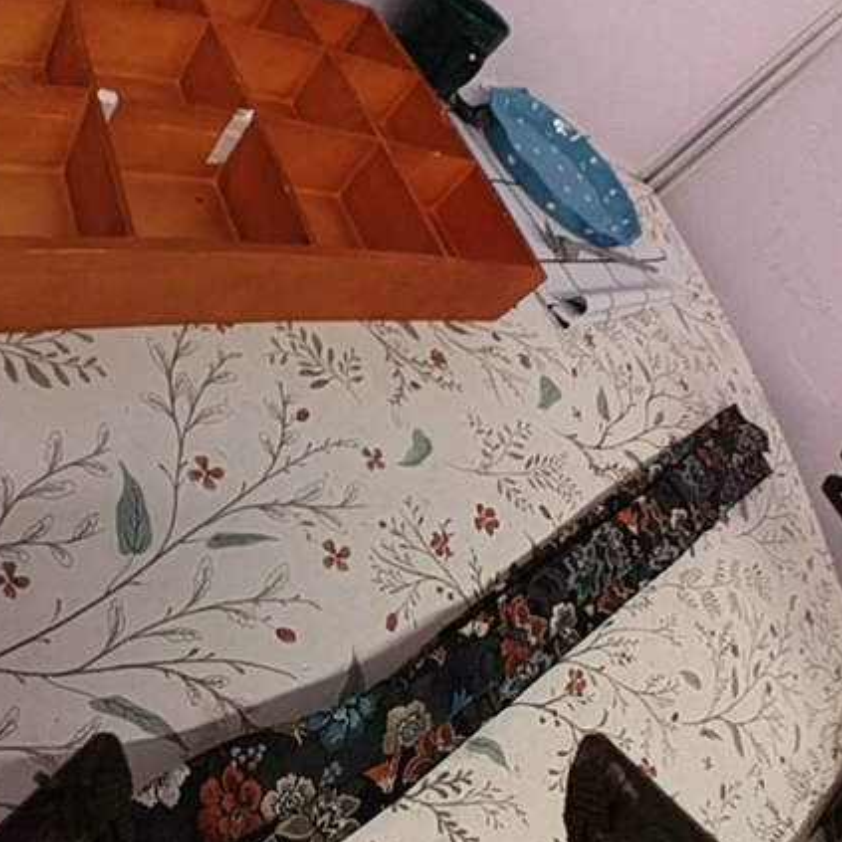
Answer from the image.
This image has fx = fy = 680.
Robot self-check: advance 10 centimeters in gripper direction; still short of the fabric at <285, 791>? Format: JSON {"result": false}
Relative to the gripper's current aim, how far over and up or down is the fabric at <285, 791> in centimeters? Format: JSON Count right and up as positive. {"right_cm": -2.1, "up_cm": -10.9}
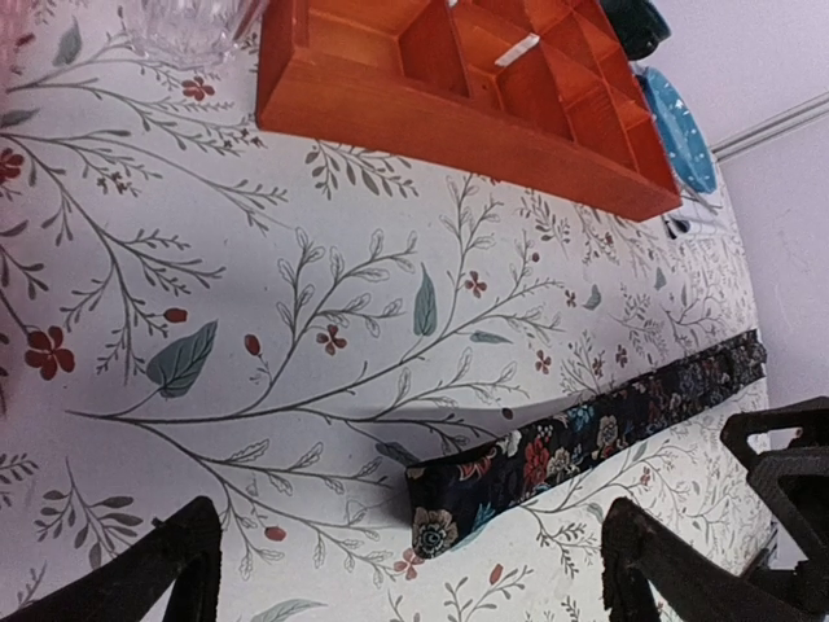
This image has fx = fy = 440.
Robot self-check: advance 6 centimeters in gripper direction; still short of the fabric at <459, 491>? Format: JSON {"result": false}
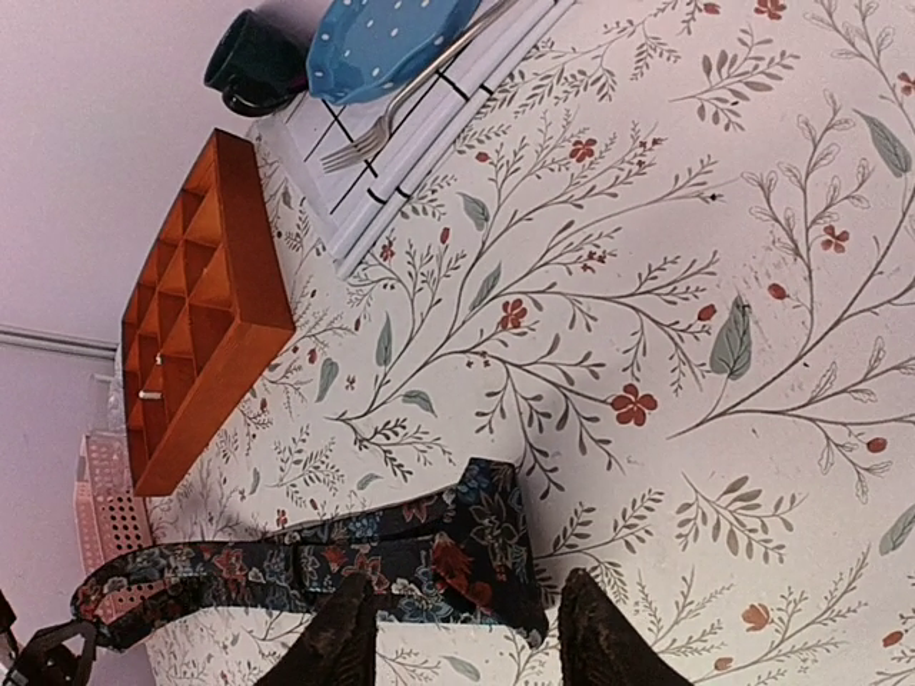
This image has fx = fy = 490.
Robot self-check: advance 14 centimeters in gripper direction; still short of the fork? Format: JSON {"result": true}
